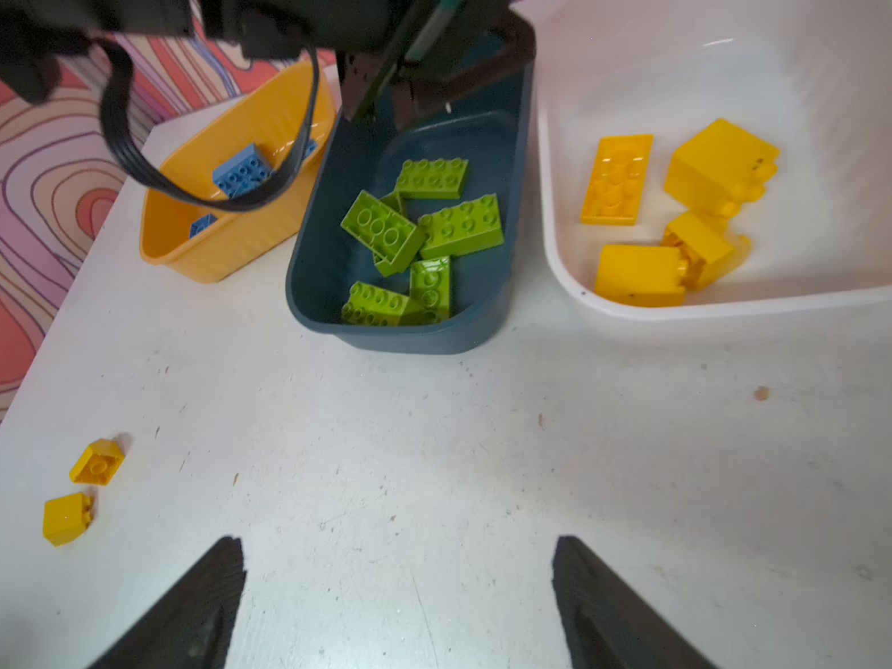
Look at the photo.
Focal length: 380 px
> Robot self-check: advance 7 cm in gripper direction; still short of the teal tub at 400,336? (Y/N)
Y
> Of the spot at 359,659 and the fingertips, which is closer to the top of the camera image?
the fingertips
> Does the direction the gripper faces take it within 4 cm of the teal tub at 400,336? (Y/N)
Y
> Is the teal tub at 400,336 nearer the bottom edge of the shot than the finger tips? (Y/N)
N
